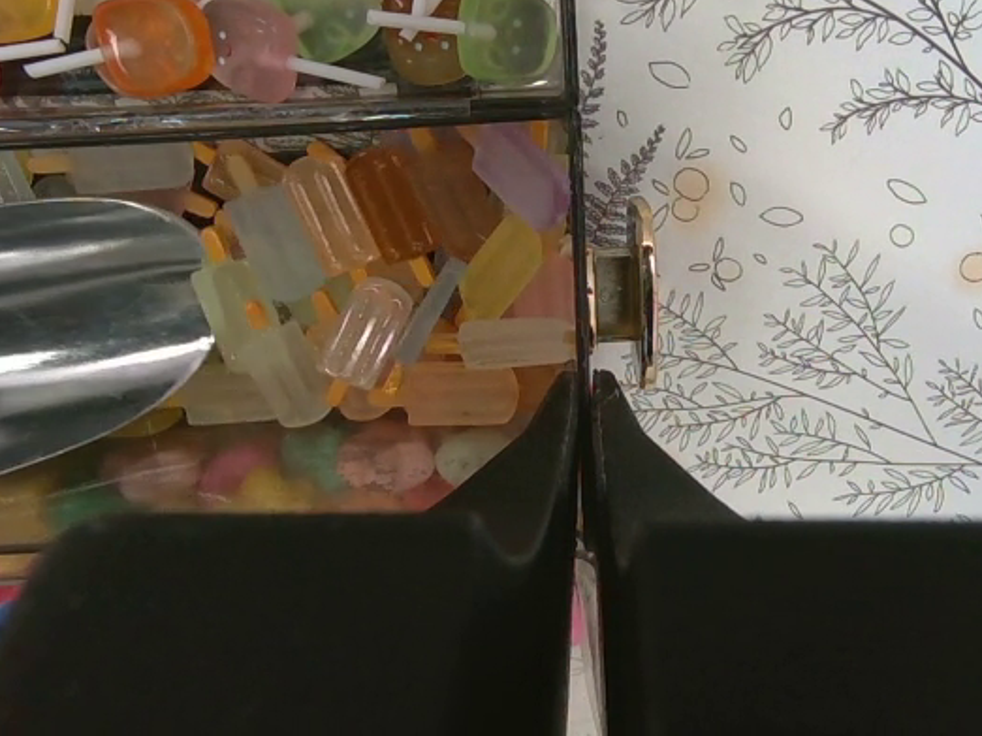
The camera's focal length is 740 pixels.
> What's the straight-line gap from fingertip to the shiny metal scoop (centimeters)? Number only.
10
